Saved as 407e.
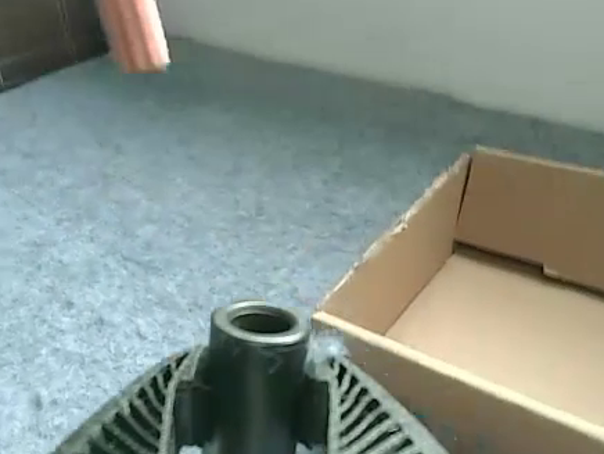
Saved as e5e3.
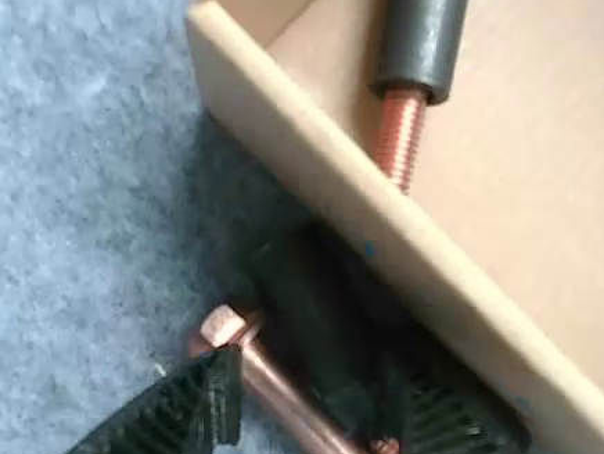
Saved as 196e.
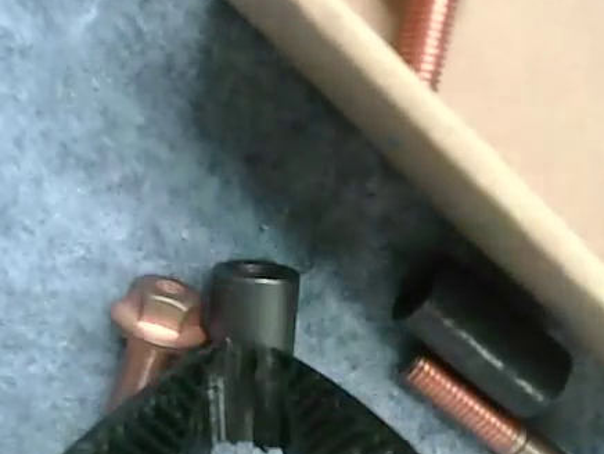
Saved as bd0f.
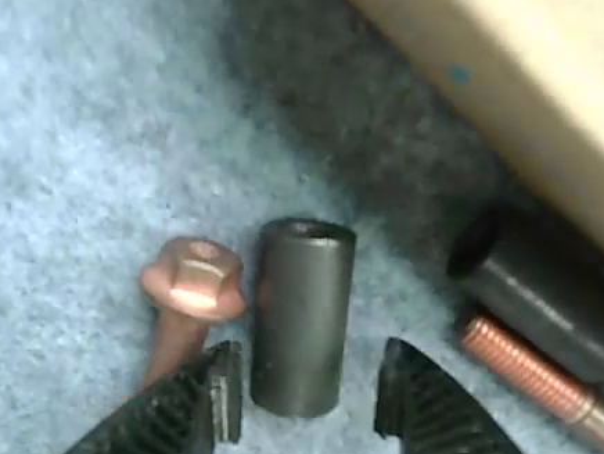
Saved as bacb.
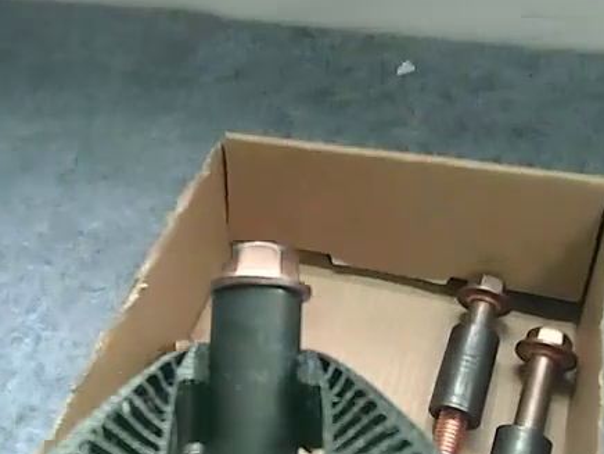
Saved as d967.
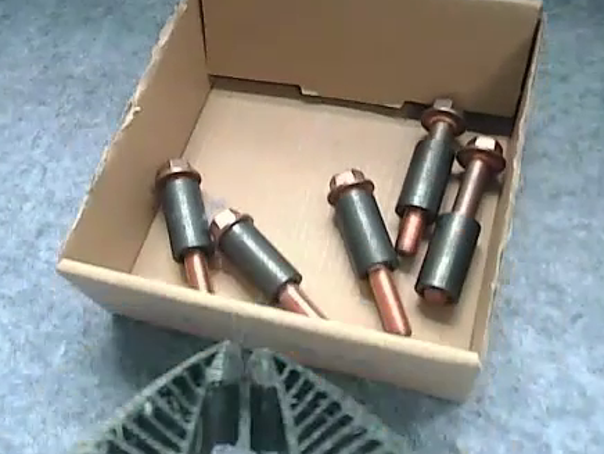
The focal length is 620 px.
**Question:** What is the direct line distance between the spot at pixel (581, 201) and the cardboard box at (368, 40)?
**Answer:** 0.112 m.

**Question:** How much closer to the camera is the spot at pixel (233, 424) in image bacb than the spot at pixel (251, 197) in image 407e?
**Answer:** 0.304 m.

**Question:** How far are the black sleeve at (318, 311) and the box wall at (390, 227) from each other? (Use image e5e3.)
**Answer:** 0.038 m.

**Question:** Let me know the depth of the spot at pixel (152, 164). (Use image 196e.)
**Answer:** 0.129 m.

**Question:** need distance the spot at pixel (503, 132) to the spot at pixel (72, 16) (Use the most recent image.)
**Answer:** 0.245 m.

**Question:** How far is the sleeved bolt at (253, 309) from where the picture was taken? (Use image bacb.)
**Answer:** 0.114 m.

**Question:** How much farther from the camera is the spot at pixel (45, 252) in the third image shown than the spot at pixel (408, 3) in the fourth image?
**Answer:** 0.051 m.

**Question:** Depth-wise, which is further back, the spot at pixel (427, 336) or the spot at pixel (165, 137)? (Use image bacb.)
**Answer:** The spot at pixel (165, 137).

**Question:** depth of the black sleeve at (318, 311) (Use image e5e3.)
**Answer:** 0.126 m.

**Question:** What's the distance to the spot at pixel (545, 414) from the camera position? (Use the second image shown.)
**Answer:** 0.113 m.

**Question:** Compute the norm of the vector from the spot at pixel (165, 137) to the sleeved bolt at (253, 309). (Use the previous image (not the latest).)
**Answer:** 0.250 m.

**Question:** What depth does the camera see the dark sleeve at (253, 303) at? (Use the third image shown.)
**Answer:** 0.113 m.

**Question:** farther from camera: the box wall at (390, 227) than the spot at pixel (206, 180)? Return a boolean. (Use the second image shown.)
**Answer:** False

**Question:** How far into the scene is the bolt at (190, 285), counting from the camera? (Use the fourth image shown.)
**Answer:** 0.110 m.

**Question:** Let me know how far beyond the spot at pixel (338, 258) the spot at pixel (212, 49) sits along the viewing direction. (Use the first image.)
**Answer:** 0.339 m.

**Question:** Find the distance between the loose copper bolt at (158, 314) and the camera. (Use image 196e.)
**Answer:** 0.122 m.

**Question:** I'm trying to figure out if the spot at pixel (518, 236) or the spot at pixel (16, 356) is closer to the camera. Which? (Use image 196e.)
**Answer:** The spot at pixel (518, 236).

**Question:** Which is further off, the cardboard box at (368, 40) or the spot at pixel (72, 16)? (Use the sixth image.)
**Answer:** The spot at pixel (72, 16).

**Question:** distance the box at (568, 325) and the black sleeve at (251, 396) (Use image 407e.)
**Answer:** 0.223 m.

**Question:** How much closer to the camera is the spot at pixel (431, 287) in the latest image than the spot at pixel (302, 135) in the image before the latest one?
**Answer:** 0.093 m.

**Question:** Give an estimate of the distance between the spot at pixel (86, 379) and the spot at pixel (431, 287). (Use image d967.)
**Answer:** 0.144 m.

